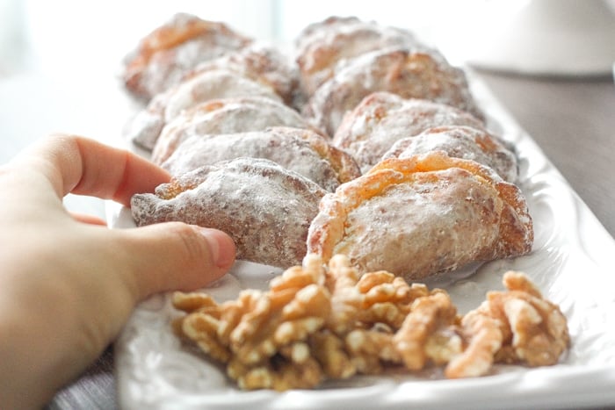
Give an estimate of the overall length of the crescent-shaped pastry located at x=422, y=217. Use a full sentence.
A ruler laid along the crescent-shaped pastry located at x=422, y=217 would read about 0.073 m.
